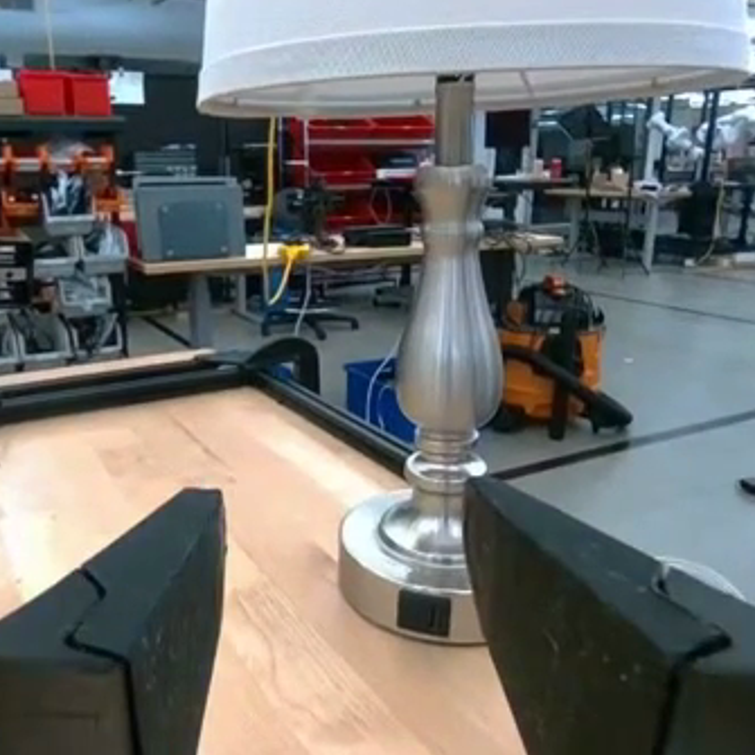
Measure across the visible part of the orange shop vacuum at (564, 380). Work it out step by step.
Real size ≈ 61.1 cm
Edge pixels: (560, 438), (572, 288)
Size in the image = √((572 - 560)² + (438 - 288)²) = 150 px
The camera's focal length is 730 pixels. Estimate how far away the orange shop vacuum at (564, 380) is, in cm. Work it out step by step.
Depth = focal length · real size / size in the image = 730 · 61.1 / 150 = 297.4 cm
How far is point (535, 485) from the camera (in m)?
2.52
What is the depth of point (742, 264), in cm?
552.4
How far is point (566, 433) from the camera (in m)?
2.99
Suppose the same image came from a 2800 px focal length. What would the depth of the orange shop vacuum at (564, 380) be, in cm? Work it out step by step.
Depth = focal length · real size / size in the image = 2800 · 61.1 / 150 = 1140.5 cm
